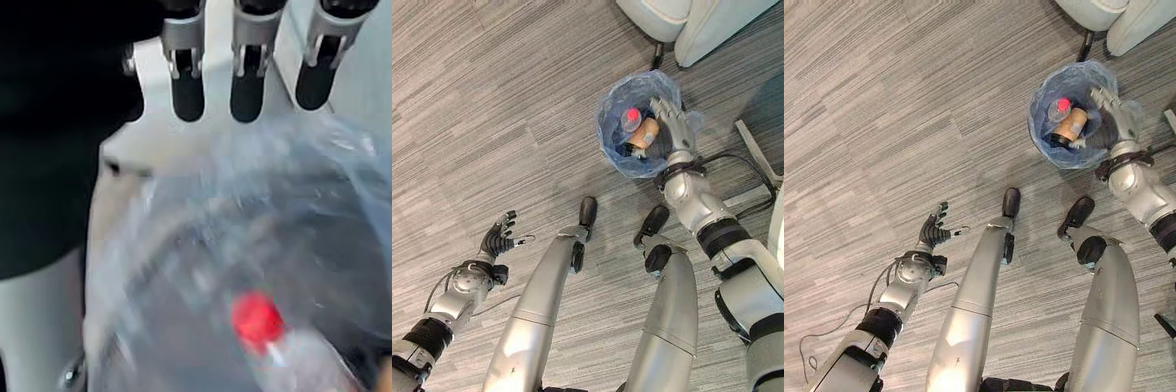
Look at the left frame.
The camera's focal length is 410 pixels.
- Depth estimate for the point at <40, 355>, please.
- The depth is 9.0 centimetres.
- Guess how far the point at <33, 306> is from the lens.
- Its depth is about 6.1 centimetres.
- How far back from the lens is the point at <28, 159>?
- 4.9 centimetres from the camera.
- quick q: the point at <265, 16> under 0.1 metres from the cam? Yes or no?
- No.
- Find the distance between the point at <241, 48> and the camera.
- I'd estimate 16.4 centimetres.
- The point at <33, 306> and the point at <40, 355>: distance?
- Around 3.6 centimetres.
